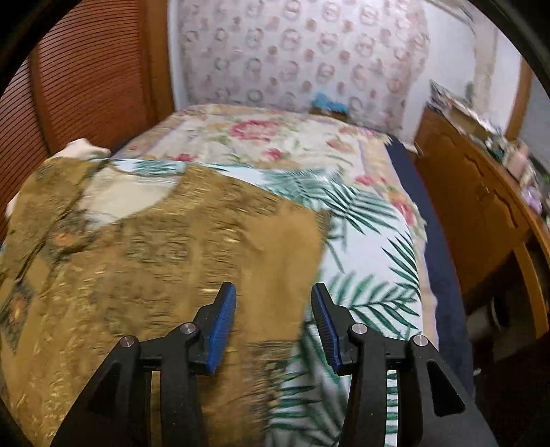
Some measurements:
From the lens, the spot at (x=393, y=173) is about 27 in away.
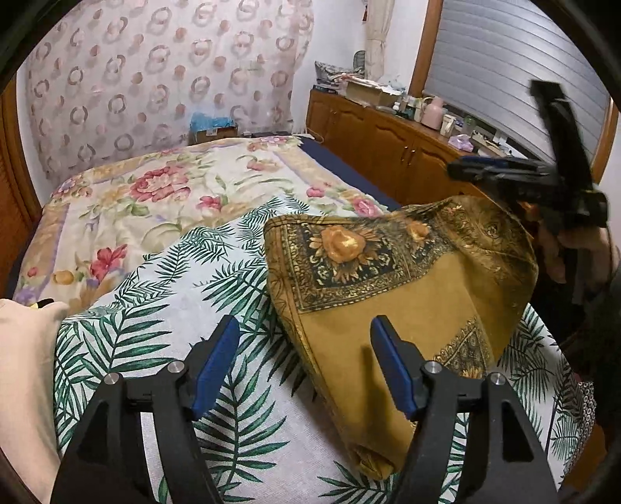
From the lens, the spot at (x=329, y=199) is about 34 in away.
